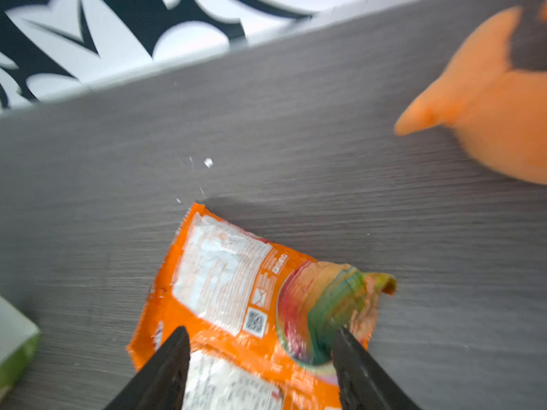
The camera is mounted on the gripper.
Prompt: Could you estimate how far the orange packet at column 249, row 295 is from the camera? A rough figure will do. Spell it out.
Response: Five inches.

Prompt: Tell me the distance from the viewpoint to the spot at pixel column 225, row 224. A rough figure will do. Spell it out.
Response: Six inches.

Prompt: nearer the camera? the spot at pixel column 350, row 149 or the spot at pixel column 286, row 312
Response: The spot at pixel column 286, row 312.

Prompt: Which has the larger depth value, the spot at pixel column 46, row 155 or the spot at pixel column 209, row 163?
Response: The spot at pixel column 46, row 155.

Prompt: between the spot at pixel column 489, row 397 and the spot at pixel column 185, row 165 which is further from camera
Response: The spot at pixel column 185, row 165.

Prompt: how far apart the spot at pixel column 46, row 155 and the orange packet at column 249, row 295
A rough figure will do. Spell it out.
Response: Thirteen inches.

